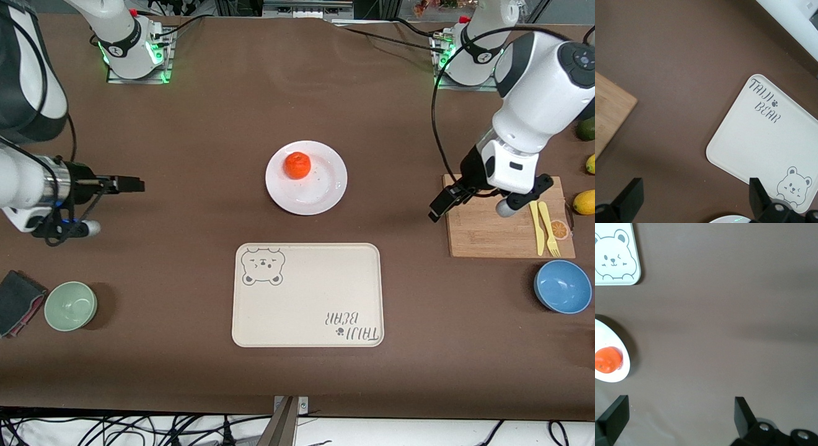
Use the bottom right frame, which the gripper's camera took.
Operator: how far left-right is the orange at 607,359 relative to the hand
A rough figure will do.
Robot: Approximately 23 cm to the left.
Operator: how far do I still have to push forward to be even with the orange at 607,359
A rough figure will do.
Robot: The orange at 607,359: 33 cm.
